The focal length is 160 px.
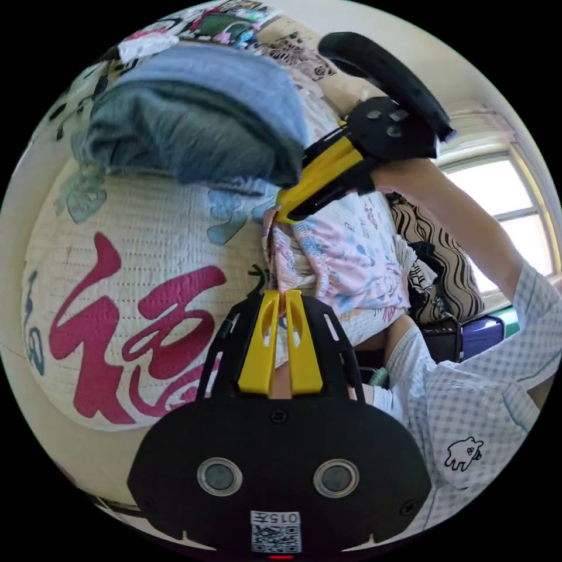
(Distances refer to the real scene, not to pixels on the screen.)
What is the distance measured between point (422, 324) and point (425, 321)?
34 mm

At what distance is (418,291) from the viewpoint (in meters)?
0.80

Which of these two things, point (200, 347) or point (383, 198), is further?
point (383, 198)

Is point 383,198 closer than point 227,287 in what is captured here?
No

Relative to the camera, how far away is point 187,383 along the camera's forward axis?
11.7 cm

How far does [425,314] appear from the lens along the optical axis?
978 mm

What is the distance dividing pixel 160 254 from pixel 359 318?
379 mm

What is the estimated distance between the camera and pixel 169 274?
127 millimetres

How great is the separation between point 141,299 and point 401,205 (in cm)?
173.5

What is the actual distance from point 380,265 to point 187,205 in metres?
0.57

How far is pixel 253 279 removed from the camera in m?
0.19

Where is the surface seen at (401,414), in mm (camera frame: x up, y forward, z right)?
(-312, 269, 288)

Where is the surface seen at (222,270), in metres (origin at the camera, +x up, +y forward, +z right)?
(0.018, 0.167, -0.065)

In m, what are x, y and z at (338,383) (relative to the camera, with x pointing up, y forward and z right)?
(-0.041, 0.061, 0.023)

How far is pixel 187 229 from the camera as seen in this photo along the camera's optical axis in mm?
146

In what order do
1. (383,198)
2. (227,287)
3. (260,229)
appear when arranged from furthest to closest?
(383,198)
(260,229)
(227,287)

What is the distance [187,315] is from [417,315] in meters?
1.43

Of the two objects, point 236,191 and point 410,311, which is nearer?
point 236,191

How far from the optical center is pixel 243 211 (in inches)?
7.78

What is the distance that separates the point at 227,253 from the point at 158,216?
0.08 metres

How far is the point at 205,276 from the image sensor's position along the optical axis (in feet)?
0.50

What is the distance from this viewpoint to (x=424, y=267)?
79.5 centimetres

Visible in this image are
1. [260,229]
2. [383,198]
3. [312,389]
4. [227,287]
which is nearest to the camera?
[312,389]
